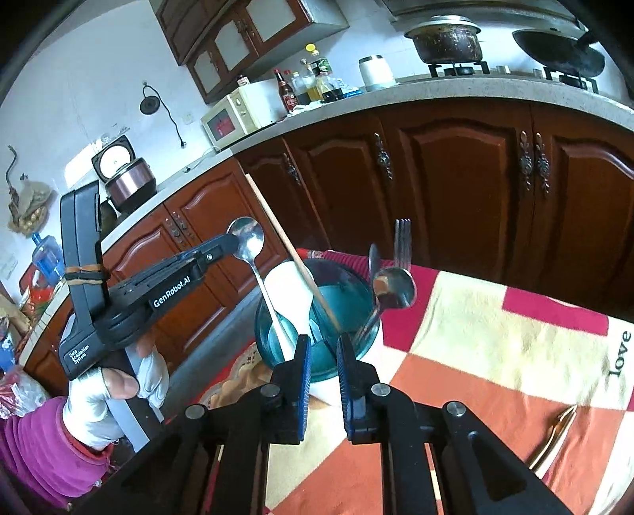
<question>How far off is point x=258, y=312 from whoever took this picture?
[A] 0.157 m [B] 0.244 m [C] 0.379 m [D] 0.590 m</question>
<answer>B</answer>
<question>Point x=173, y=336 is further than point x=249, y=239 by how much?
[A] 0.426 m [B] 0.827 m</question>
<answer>B</answer>
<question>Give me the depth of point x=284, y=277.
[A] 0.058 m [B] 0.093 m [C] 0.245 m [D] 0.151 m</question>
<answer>C</answer>
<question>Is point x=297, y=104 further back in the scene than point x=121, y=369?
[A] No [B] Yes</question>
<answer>B</answer>
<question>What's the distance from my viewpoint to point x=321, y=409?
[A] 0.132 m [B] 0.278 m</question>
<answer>B</answer>
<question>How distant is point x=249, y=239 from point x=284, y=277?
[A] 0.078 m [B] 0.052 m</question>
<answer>B</answer>
